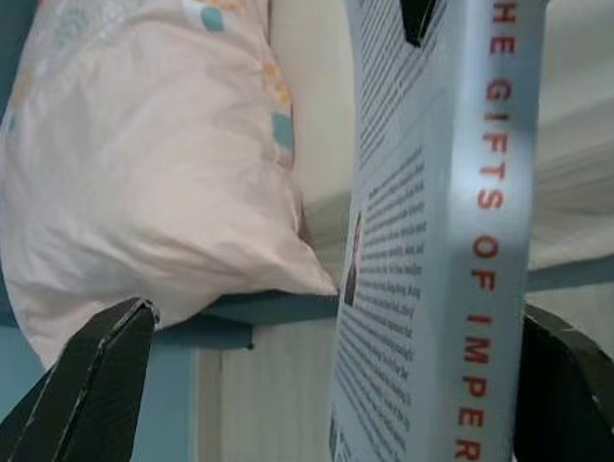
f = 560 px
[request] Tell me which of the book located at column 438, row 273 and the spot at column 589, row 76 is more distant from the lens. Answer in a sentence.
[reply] The spot at column 589, row 76, it's more distant.
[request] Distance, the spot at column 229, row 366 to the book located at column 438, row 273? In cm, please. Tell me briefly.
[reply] Around 99 cm.
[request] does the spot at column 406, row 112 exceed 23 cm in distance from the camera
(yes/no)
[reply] no
